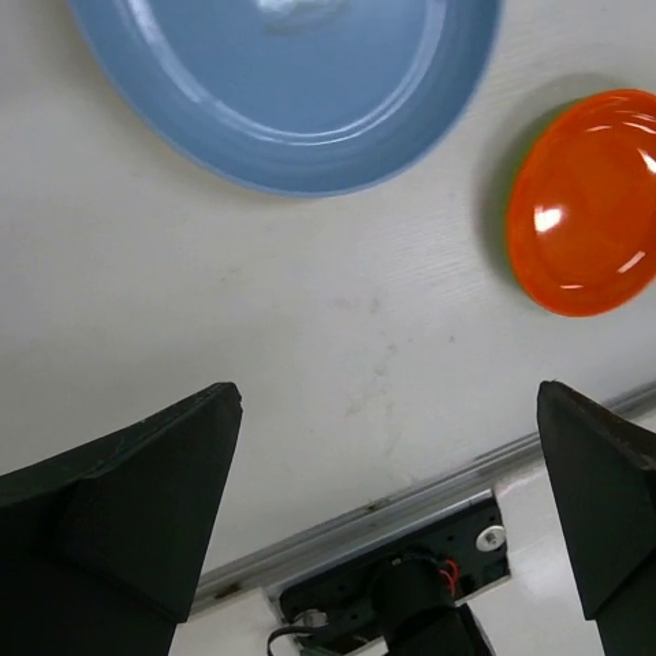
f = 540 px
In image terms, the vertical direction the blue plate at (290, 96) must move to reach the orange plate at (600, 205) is down.
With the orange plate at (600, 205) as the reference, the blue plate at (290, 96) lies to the left in the picture.
